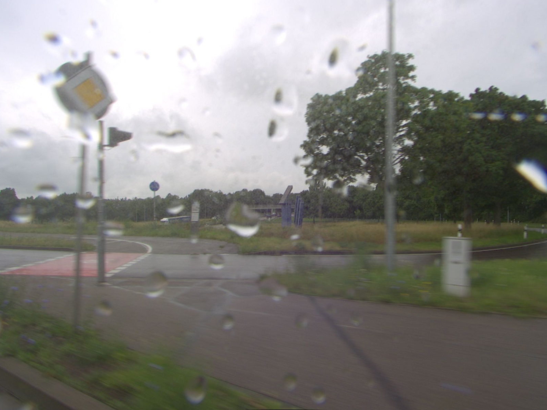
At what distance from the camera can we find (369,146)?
2074 centimetres

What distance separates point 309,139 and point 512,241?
603 inches

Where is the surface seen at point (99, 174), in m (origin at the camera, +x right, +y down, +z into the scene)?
(-3.87, -0.65, 7.61)

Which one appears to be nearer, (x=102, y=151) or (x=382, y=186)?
(x=102, y=151)

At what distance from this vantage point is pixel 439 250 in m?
16.8

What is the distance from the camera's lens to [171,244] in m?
17.1

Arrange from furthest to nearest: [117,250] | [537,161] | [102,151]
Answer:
[537,161] → [117,250] → [102,151]

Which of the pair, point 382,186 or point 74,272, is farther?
point 382,186

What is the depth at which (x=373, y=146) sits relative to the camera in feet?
65.0

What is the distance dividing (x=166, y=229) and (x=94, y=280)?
1455 centimetres

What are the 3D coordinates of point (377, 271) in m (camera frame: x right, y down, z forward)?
(2.24, 1.38, 7.13)

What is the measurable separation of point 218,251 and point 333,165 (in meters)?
8.57

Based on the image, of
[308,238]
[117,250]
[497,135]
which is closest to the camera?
[117,250]

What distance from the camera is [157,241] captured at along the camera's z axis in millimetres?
17935

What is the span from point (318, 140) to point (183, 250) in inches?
435

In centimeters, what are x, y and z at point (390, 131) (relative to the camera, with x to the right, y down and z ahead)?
(258, -155, 732)

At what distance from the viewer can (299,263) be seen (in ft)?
26.5

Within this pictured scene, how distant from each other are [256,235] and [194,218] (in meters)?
4.16

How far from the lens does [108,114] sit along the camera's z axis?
3.75 meters

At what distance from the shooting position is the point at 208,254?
14.0 metres

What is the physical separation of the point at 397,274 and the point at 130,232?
18.4 meters

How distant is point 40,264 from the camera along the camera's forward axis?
10544 mm

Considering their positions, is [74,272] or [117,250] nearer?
[74,272]
